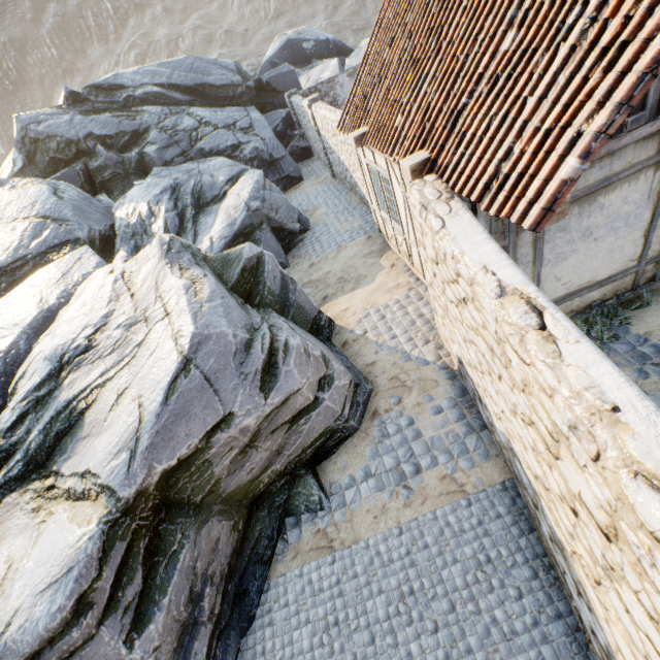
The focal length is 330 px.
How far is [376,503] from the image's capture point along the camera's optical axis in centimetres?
482

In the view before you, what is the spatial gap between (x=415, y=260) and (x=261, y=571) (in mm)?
6687

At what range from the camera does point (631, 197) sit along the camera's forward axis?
4.39 m

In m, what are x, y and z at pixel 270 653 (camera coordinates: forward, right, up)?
(4.07, -0.73, -3.98)

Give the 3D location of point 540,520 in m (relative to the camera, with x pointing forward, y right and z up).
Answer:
(3.57, 2.28, -2.06)

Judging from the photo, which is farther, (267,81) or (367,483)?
(267,81)

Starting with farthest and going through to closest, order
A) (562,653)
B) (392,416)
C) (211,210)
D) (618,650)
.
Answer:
(211,210) → (392,416) → (562,653) → (618,650)

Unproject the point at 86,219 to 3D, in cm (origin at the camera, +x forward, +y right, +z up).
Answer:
(1034, -764, 347)

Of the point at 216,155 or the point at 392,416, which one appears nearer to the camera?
the point at 392,416

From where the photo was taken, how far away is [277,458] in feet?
15.9

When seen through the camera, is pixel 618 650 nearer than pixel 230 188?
Yes

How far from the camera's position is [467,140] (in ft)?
13.9

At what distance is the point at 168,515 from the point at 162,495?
0.98 feet

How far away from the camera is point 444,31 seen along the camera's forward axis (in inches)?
204

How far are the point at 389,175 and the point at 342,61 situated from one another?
898 inches

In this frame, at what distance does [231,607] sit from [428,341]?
5.22 meters

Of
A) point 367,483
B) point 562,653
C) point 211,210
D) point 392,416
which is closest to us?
point 562,653

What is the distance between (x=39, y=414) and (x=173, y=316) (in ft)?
8.56

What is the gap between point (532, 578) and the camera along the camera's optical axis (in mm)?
3688

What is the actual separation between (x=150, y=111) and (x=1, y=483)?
17.8 metres

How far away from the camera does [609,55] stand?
2824 millimetres

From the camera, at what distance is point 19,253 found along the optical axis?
29.4 feet

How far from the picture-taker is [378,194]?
8297 mm
